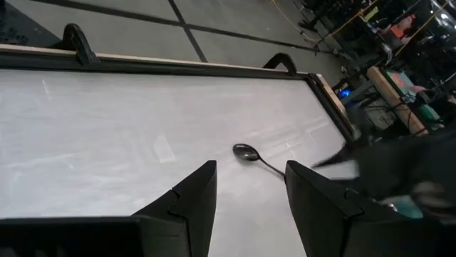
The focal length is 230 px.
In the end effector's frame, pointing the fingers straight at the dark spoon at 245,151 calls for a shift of 2 centimetres right and 14 centimetres down.
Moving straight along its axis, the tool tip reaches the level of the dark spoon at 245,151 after 32 centimetres.
